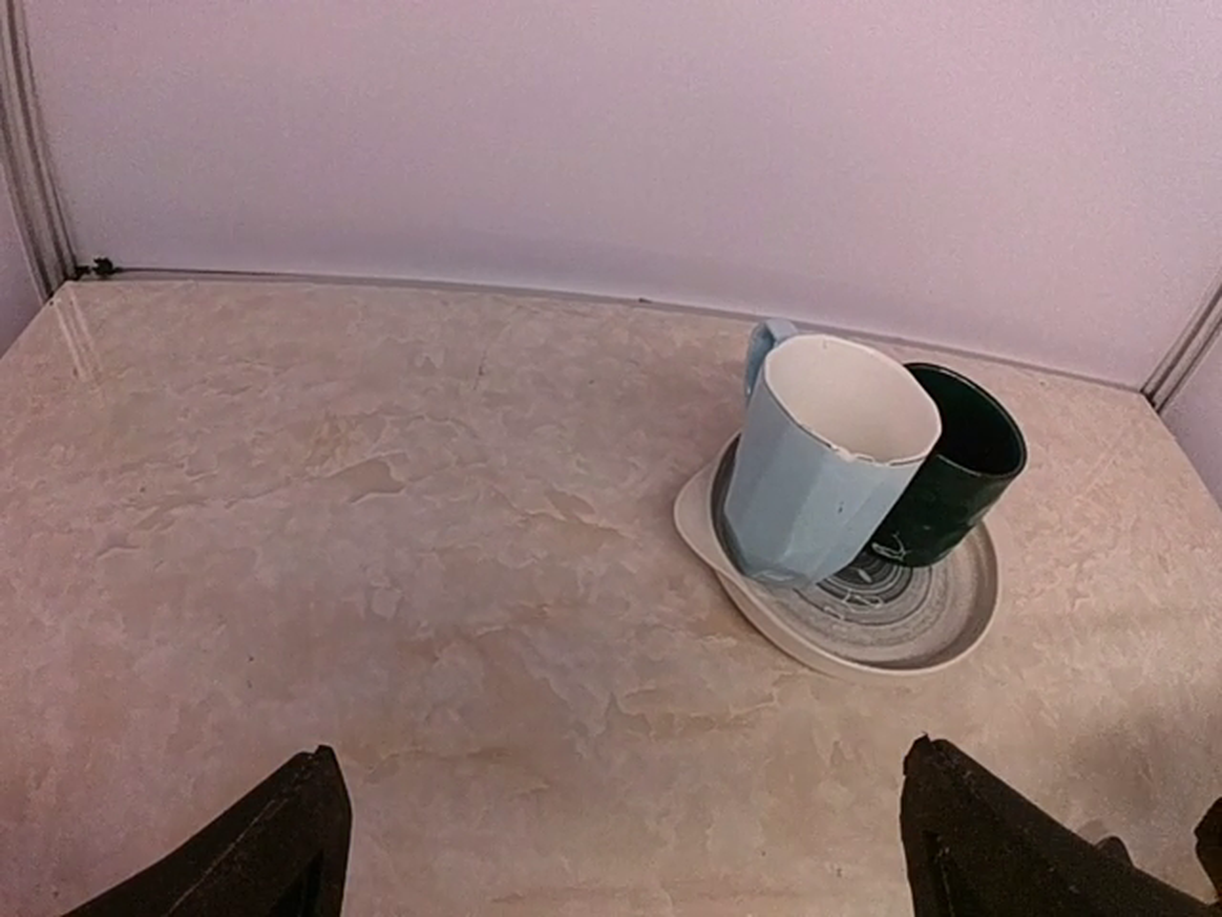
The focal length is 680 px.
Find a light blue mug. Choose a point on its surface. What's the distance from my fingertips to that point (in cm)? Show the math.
Where the fingertips would meet: pixel (621, 793), depth ≈ 9.4 cm
Light blue mug: pixel (821, 478), depth ≈ 26.2 cm
Forward = object depth - fingertip depth = 26.2 - 9.4 = 16.8 cm
Right of the fingertips ≈ 8.2 cm
Down from the fingertips ≈ -4.3 cm
Straight-line distance = √(forward² + right² + down²) = √(16.8² + 8.2² + (-4.3)²) = 19.2 cm
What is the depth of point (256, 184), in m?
0.45
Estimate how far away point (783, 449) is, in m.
0.27
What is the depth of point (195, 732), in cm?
24.0
